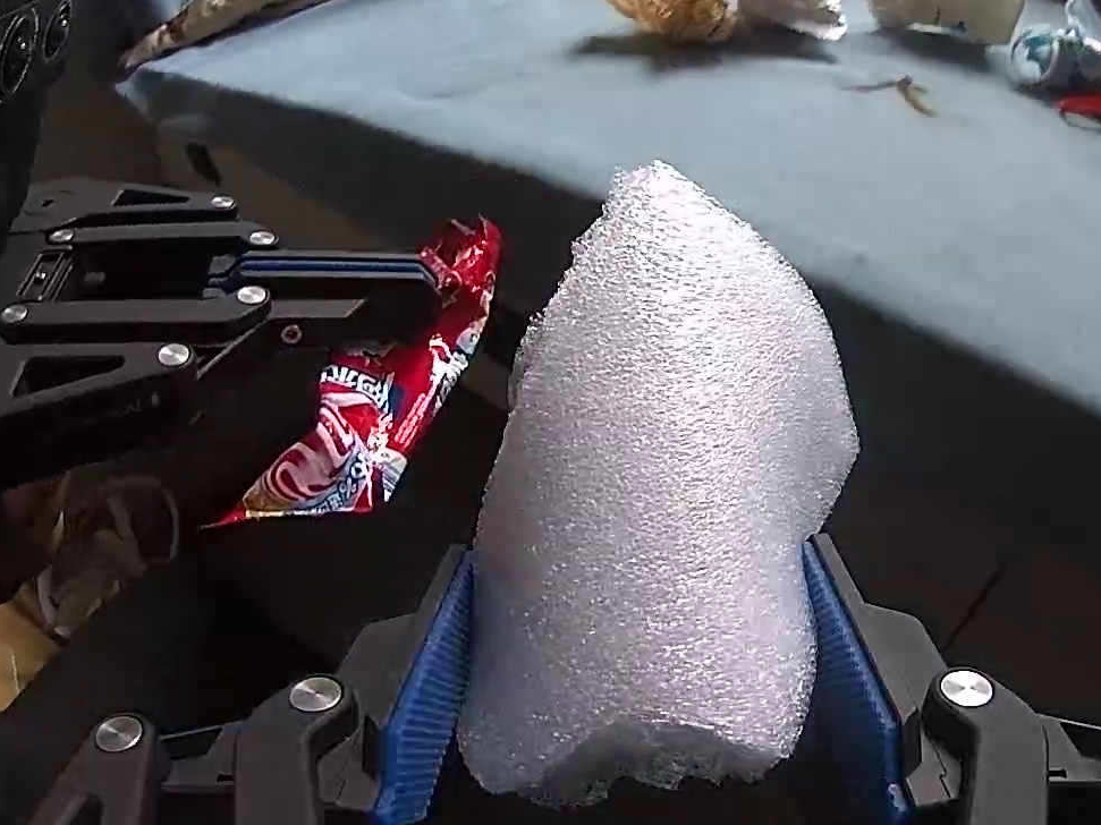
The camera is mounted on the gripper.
For a two-finger grasp, how wide is the foam sheet seen at 666,491? Report lengths in centimetres. No need to be exact.
5 cm.
